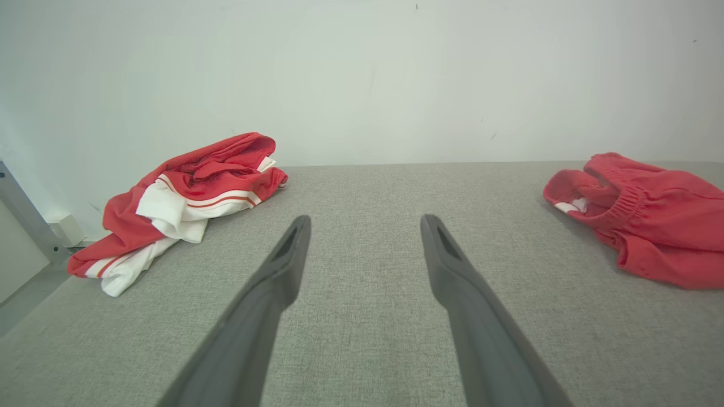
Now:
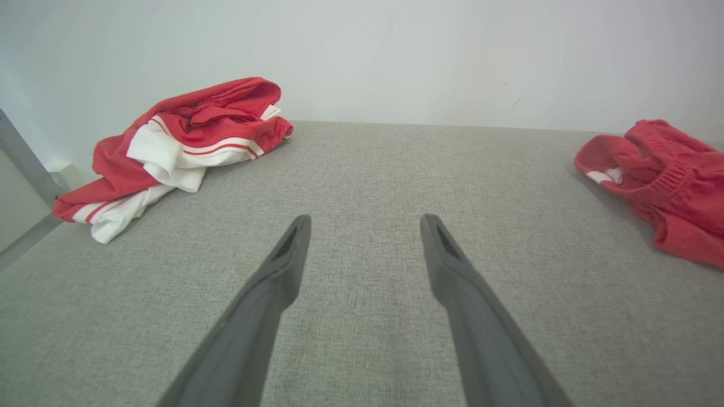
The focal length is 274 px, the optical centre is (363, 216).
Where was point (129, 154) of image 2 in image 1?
[138, 211]
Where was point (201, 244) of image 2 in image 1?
[206, 292]
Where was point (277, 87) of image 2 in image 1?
[272, 140]
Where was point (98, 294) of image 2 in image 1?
[112, 346]
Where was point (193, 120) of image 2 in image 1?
[196, 175]
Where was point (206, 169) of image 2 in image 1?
[208, 220]
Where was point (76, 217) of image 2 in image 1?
[88, 273]
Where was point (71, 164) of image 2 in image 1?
[70, 215]
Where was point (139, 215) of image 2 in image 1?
[147, 267]
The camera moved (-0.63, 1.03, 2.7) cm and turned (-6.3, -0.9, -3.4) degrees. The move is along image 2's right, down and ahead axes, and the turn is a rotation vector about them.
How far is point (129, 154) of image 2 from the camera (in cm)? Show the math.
In image 1: (138, 211)
Lens distortion: too large to triangulate
Depth by eye ≈ 25.0 cm
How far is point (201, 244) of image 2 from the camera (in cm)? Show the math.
In image 1: (206, 292)
Lens distortion: small
Without the rotation = (206, 292) rotated by (6.3, 0.9, 3.4) degrees = (212, 251)
Disparity in x = 212 - 201 = 11 px
Pixels from centre = 212 - 363 = -151 px
Depth = (focal length · move right - pixels from centre · move ahead) / disparity = (274 · (-0.63) - (-151) · 2.7) / 11 = (-172.62 - (-407.7)) / 11 = 235.08 / 11 = 21.4 cm
